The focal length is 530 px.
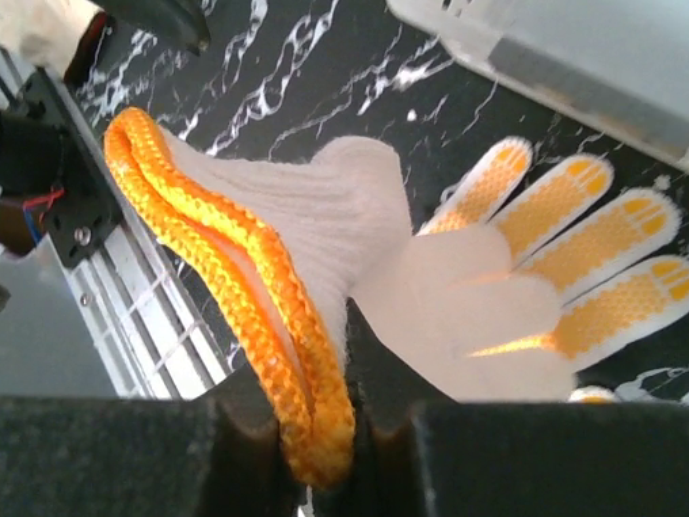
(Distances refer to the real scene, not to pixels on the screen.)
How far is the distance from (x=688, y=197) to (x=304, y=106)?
226 millimetres

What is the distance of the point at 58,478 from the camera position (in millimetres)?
30

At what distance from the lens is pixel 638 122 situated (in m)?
0.18

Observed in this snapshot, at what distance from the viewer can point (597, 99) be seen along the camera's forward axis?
0.19 meters

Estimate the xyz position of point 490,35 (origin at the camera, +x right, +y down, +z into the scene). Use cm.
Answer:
(5.8, -8.9, 20.9)

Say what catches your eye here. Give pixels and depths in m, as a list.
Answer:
- dotted glove [379,247]: 0.146 m

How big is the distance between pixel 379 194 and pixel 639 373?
17.1 centimetres

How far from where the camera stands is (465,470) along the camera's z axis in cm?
3.1

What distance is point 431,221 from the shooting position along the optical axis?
0.968 feet

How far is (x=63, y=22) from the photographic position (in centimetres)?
47.3

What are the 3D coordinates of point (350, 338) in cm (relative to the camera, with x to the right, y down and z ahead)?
(0.1, 1.6, 10.8)

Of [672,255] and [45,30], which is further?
[45,30]

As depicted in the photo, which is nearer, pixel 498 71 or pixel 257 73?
pixel 498 71

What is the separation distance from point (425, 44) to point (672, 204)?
0.16 m

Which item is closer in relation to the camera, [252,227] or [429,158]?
[252,227]

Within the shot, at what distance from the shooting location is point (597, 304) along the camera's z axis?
0.825ft

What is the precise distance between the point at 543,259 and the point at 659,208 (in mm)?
56

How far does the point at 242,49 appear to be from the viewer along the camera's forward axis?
0.38 metres
